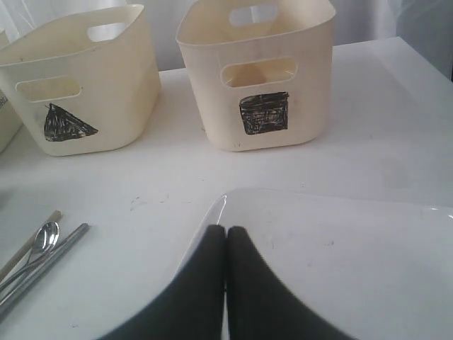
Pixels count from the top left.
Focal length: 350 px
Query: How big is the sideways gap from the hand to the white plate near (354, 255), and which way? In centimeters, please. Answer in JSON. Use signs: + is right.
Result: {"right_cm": 11.6}
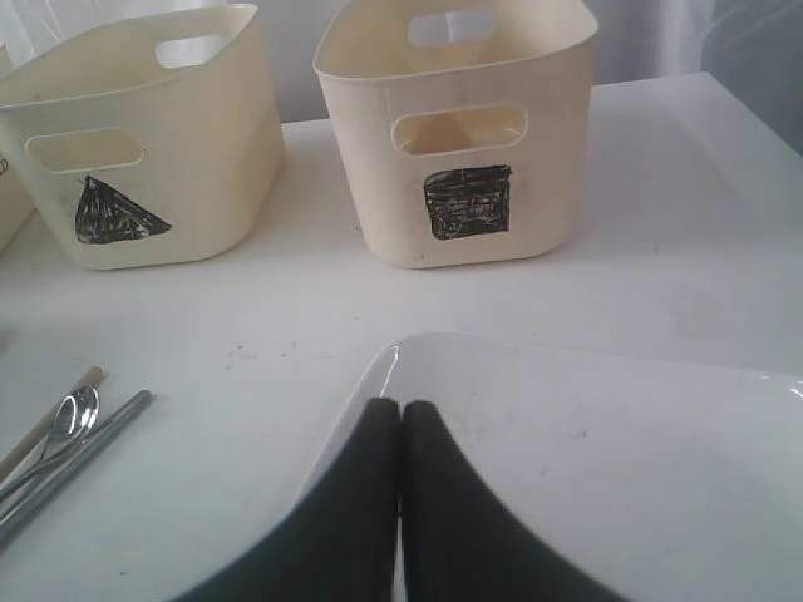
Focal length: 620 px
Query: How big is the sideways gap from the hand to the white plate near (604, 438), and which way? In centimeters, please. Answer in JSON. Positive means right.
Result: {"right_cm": 10.8}
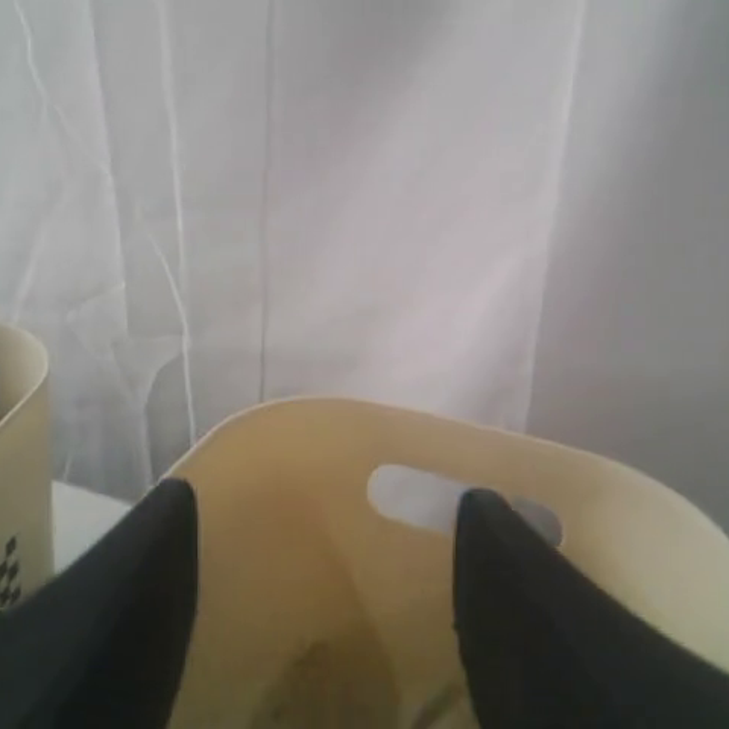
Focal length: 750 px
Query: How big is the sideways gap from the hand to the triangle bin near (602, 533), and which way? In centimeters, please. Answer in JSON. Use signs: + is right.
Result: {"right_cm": 10.2}
